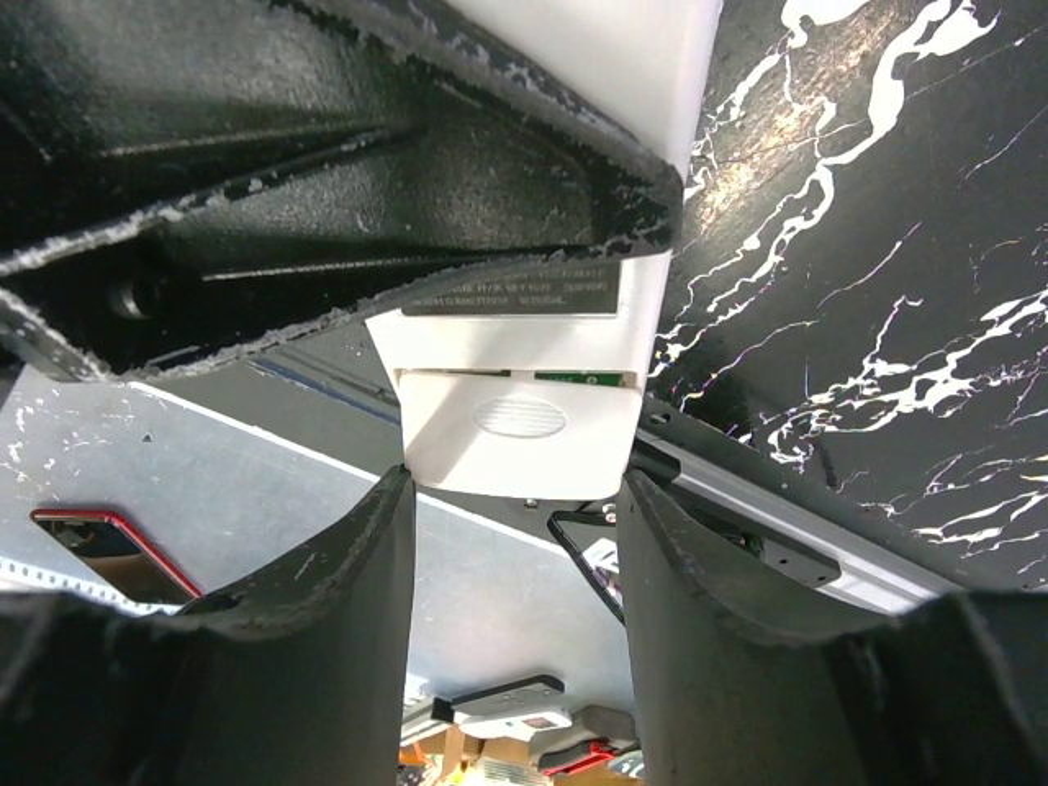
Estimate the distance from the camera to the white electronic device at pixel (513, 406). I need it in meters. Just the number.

0.127

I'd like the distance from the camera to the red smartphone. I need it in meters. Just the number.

0.528

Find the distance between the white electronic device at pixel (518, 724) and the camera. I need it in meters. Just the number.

0.773

